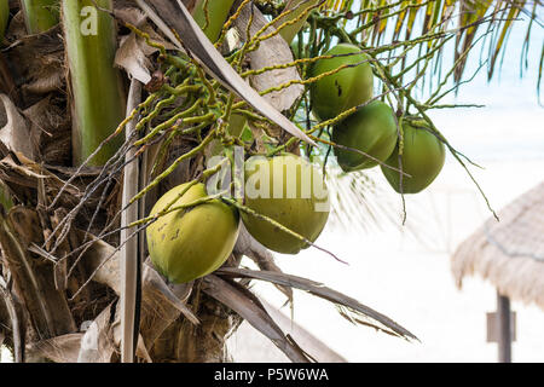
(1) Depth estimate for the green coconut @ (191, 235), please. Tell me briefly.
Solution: The camera is separated from the green coconut @ (191, 235) by 6.8ft.
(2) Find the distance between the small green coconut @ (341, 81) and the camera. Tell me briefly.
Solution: The z-distance from the camera to the small green coconut @ (341, 81) is 7.9ft.
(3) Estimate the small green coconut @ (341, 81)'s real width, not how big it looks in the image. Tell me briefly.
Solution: The estimated width of the small green coconut @ (341, 81) is 0.5ft.
